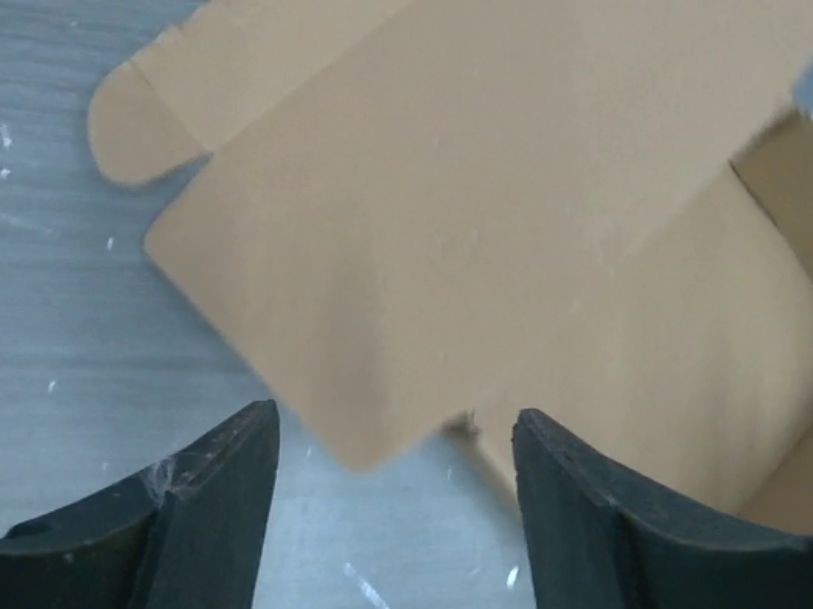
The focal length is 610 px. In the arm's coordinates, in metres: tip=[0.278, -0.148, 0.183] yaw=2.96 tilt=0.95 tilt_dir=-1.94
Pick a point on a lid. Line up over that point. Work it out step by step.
Lid: pixel (491, 184)
Where the gripper would land: (319, 392)
Error right in the image ≈ 0.083 m
Error up in the image ≈ 0.103 m
Image right, in the arm's axes = (cos(yaw), sin(yaw)) = (cos(2.96), sin(2.96)) = (-0.984, 0.181)
Image up, in the arm's axes = (-sin(yaw), cos(yaw)) = (-0.181, -0.984)
Move = error right × image right + error up × image up = 0.083 × (-0.984, 0.181) + 0.103 × (-0.181, -0.984) = (-0.100, -0.086) m
Goal = tip + move = (0.278, -0.148) + (-0.100, -0.086) = (0.178, -0.234) m
Distance to move = √((-0.100)² + (-0.086)²) = 0.132 m
Lined up to begin with (within 0.02 m)? 0.132 ≥ 0.02, so no
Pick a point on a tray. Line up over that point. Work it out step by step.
Tray: pixel (771, 387)
Where the gripper would land: (319, 392)
Error right in the image ≈ 0.294 m
Error up in the image ≈ 0.002 m
Image right, in the arm's axes = (cos(yaw), sin(yaw)) = (cos(2.96), sin(2.96)) = (-0.984, 0.181)
Image up, in the arm's axes = (-sin(yaw), cos(yaw)) = (-0.181, -0.984)
Move = error right × image right + error up × image up = 0.294 × (-0.984, 0.181) + 0.002 × (-0.181, -0.984) = (-0.290, 0.051) m
Goal = tip + move = (0.278, -0.148) + (-0.290, 0.051) = (-0.012, -0.097) m
Distance to move = √((-0.290)² + 0.051²) = 0.294 m
Lined up to begin with (within 0.02 m)? 0.294 ≥ 0.02, so no
